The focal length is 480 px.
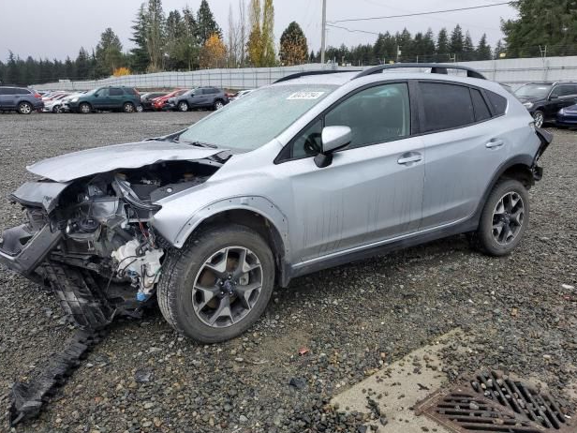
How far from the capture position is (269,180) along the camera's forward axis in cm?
316

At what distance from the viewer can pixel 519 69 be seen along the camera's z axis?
92.4ft

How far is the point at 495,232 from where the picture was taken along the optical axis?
4597mm

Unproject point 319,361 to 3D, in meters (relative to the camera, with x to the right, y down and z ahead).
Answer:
(0.20, 0.92, 3.01)

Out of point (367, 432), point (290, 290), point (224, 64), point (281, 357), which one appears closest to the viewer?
point (367, 432)

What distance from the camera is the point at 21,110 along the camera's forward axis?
2577 cm

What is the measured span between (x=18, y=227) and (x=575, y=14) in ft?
193

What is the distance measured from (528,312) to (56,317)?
3.54 metres

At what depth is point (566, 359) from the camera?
9.90 feet

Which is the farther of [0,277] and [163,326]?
[0,277]

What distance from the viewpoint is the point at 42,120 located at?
2173 cm

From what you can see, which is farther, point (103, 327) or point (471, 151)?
point (471, 151)

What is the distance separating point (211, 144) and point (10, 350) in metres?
2.00

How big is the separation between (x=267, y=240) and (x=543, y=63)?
29.7m

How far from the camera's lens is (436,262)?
4551mm

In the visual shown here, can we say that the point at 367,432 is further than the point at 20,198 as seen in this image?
No

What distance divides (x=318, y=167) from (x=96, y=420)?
6.69 feet

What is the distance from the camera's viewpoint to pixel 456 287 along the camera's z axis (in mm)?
4031

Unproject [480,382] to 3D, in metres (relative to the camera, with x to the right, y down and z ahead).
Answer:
(1.14, 0.99, 2.81)

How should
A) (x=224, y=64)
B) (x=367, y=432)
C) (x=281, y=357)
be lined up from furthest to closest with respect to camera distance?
1. (x=224, y=64)
2. (x=281, y=357)
3. (x=367, y=432)

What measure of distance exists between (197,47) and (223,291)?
72.4 metres

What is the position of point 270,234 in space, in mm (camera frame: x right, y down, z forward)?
(-127, 127, 3295)

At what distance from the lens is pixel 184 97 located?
29.2 meters
